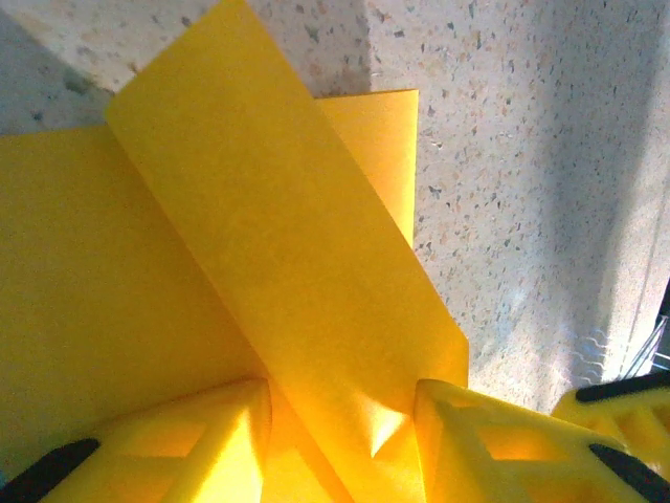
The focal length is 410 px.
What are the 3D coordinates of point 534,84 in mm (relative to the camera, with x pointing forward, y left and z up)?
(143, -71, 59)

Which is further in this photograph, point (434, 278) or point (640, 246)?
point (640, 246)

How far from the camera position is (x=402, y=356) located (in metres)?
0.09

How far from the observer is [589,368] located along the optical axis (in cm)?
33.2

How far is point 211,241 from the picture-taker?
0.220 ft

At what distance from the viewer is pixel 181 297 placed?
71 millimetres

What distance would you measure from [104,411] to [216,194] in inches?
1.62

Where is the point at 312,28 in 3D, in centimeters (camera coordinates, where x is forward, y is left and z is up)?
(7.8, 0.4, 4.3)

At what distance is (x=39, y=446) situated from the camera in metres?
0.06

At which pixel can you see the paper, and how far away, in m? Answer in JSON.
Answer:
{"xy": [262, 262], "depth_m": 0.070}

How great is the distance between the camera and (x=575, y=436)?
6.5 cm

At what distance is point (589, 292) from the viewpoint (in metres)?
0.27

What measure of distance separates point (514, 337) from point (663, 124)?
21.7 cm

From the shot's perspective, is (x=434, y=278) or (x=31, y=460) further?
(x=434, y=278)

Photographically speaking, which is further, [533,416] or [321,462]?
[321,462]

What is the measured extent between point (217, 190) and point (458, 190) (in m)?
0.09

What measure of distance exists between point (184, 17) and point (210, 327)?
0.172 ft

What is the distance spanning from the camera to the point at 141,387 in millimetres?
71
